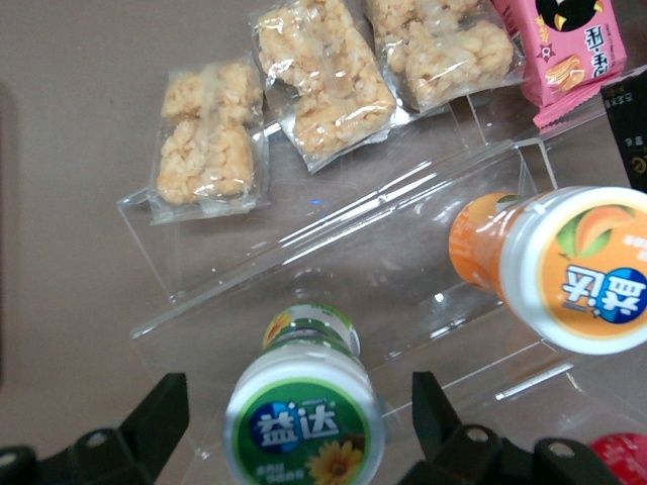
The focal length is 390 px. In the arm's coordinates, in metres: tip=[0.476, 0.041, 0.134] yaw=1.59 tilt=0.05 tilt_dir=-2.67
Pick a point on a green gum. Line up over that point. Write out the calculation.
Green gum: at (304, 419)
Where the gripper would land: (303, 376)
Error right in the picture: about 0.003 m
Error up in the picture: about -0.002 m
Picture right, in the arm's axes = (cos(yaw), sin(yaw)) = (cos(1.59), sin(1.59)) = (-0.019, 1.000)
Picture up, in the arm's axes = (-sin(yaw), cos(yaw)) = (-1.000, -0.019)
Move = error right * picture right + error up * picture up = 0.003 * (-0.019, 1.000) + (-0.002) * (-1.000, -0.019) = (0.002, 0.003) m
Target = tip + move = (0.476, 0.041) + (0.002, 0.003) = (0.478, 0.044) m
Distance to move = sqrt(0.002^2 + 0.003^2) = 0.004 m
Already lined up (within 0.02 m)? 0.004 < 0.02, so yes
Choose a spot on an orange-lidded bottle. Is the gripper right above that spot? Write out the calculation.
Orange-lidded bottle: at (560, 267)
Where the gripper would land: (303, 376)
Error right in the picture: about 0.085 m
Error up in the picture: about 0.046 m
Picture right, in the arm's axes = (cos(yaw), sin(yaw)) = (cos(1.59), sin(1.59)) = (-0.019, 1.000)
Picture up, in the arm's axes = (-sin(yaw), cos(yaw)) = (-1.000, -0.019)
Move = error right * picture right + error up * picture up = 0.085 * (-0.019, 1.000) + 0.046 * (-1.000, -0.019) = (-0.048, 0.084) m
Target = tip + move = (0.476, 0.041) + (-0.048, 0.084) = (0.428, 0.125) m
Distance to move = sqrt((-0.048)^2 + 0.084^2) = 0.097 m
Lined up (within 0.02 m)? 0.097 >= 0.02, so no
